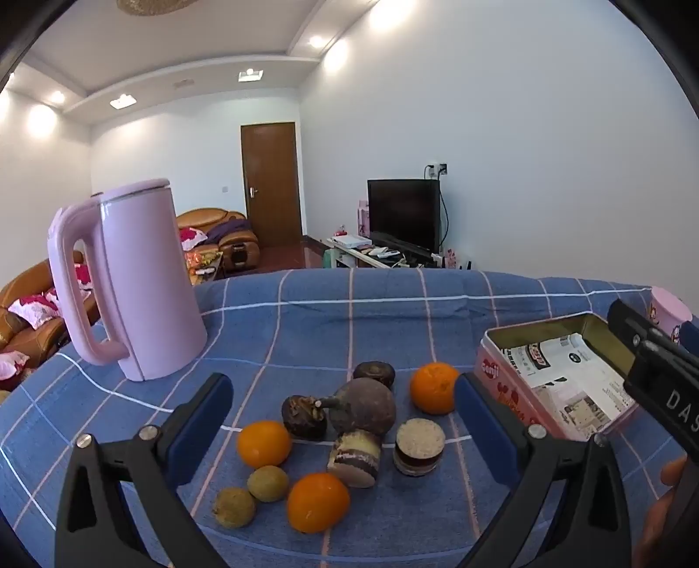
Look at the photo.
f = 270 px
Of the spot at (385, 464) and the spot at (463, 233), the one in front from the camera's view is the spot at (385, 464).
Relative to the spot at (218, 331), the spot at (448, 93) is further back by 0.84 metres.
From the lens, the spot at (323, 361) is about 0.28 metres away.
